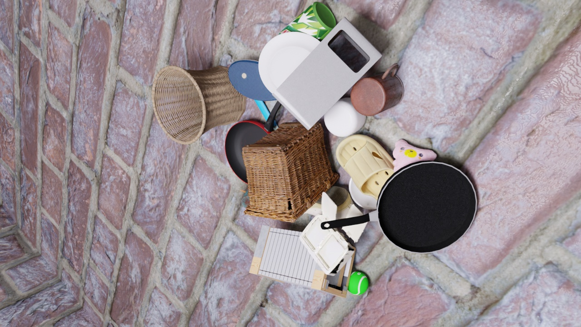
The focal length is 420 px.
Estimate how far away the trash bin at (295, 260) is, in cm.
120.0
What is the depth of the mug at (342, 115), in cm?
105.9
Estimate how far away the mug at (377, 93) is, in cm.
96.0
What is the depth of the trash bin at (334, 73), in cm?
96.1
